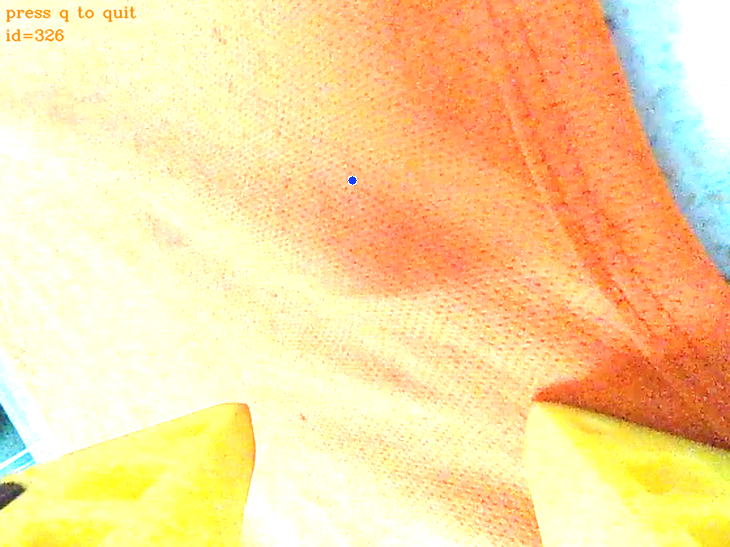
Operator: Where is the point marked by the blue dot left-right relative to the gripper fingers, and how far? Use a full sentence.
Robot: I need to move sideways to line up with the point marked by the blue dot, and the move is 0.7 cm to the left.
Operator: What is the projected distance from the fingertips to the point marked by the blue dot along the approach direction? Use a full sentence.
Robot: The approach depth from the fingertips to the point marked by the blue dot is about 2.4 cm.
